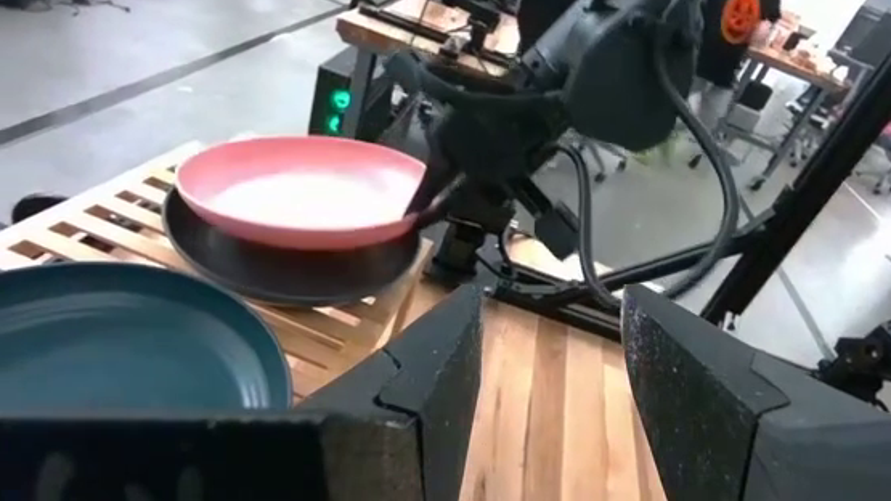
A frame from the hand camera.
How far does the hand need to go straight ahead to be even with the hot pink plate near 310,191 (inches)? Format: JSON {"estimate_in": 12.7}
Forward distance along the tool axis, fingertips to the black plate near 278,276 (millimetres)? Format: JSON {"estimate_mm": 231}
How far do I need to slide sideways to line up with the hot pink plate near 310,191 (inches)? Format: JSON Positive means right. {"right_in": -7.2}
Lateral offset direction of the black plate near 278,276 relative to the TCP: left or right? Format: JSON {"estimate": "left"}
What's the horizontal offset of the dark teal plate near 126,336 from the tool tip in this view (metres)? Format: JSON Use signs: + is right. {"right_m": -0.227}
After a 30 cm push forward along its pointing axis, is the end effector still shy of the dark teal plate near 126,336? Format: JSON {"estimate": false}
